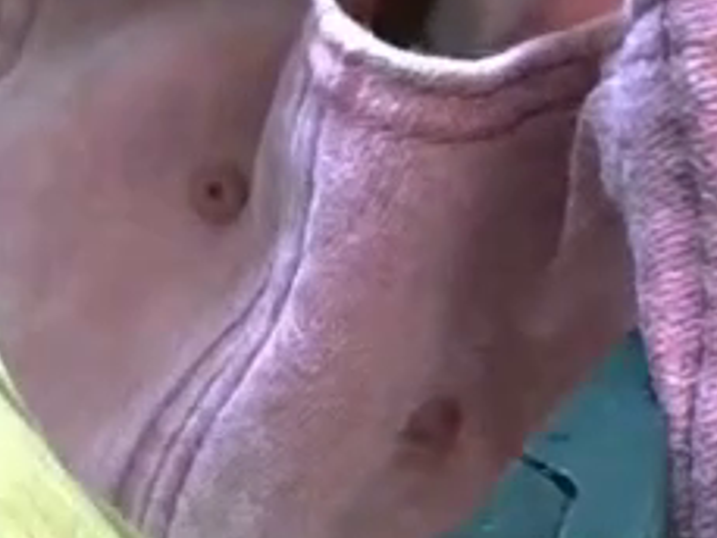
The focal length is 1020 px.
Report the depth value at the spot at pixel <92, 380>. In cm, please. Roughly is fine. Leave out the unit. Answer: 16
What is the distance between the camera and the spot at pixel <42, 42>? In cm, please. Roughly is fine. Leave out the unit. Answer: 16
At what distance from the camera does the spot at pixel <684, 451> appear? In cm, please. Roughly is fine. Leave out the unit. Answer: 8
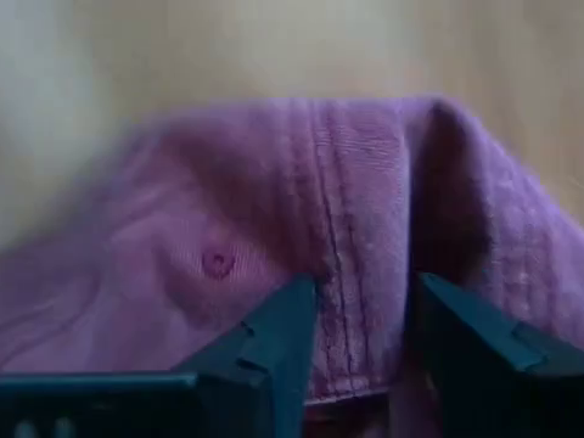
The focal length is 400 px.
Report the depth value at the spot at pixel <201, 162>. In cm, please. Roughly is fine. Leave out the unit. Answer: 12
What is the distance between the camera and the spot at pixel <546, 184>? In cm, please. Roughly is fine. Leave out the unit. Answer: 11
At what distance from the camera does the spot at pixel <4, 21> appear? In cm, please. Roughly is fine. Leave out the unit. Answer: 14
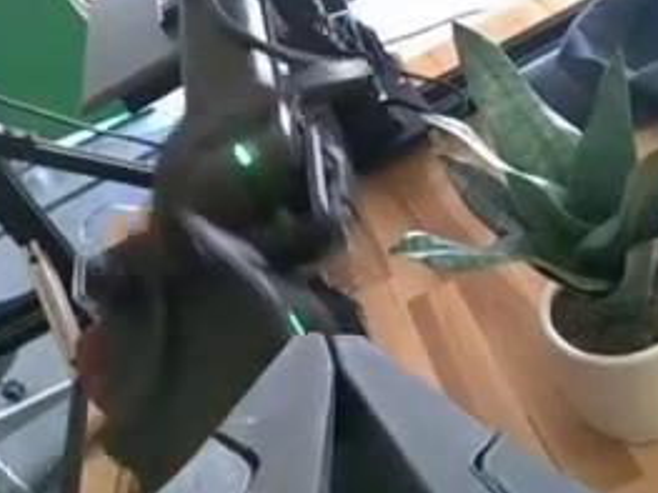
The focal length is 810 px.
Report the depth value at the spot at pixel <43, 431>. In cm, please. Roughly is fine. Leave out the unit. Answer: 211
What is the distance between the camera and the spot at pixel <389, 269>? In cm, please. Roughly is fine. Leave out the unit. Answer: 72
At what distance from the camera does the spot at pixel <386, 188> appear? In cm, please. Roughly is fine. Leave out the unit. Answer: 82
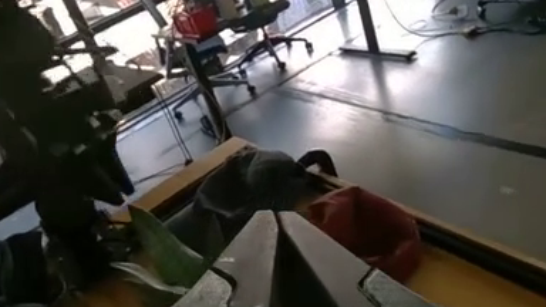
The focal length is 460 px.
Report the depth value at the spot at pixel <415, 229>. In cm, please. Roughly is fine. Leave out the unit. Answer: 59
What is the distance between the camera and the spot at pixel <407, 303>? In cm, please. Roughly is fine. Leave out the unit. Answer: 7
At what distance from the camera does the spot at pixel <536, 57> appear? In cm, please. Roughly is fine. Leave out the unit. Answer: 281
